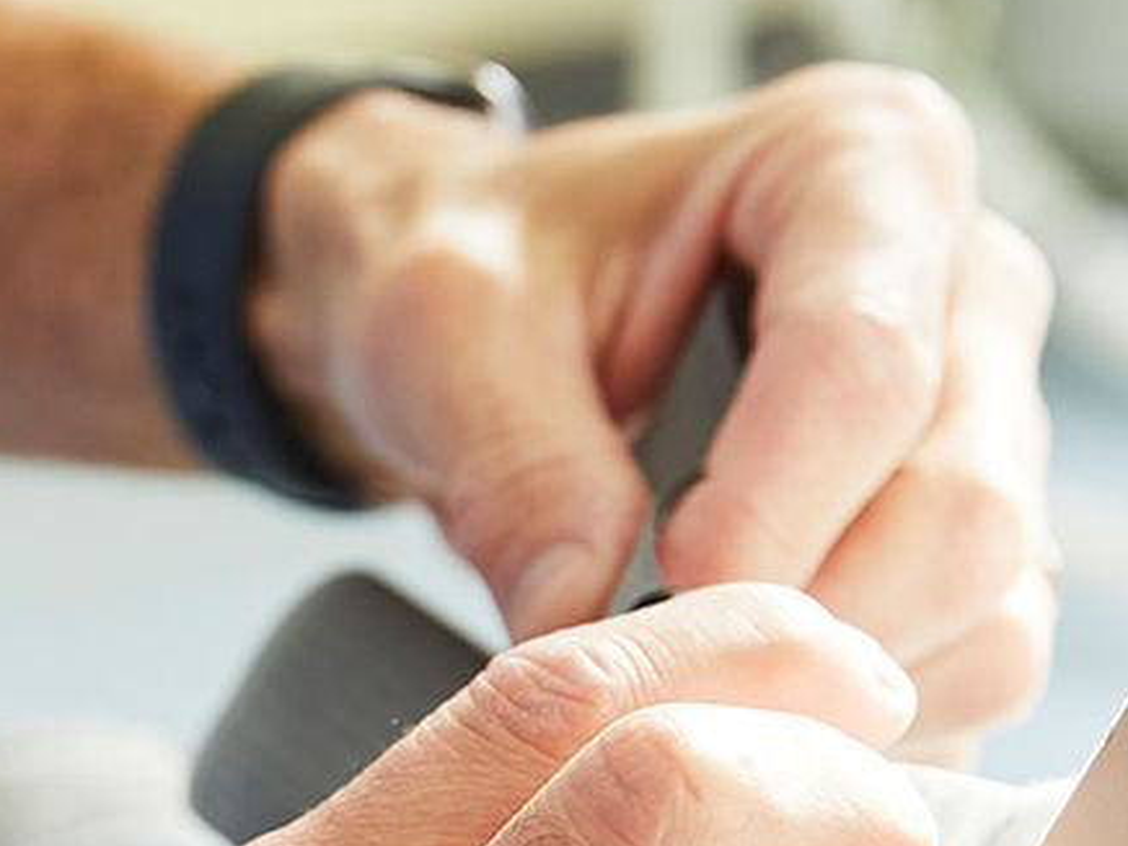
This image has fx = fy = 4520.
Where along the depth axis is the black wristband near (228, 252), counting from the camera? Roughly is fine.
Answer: approx. 27 inches
